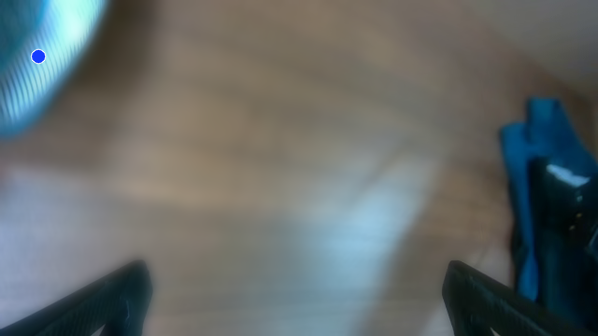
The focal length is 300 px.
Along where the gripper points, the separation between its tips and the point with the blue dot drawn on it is 9cm.
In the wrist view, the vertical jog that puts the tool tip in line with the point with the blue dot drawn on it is 6cm up.
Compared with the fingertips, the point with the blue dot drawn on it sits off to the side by 13cm to the left.
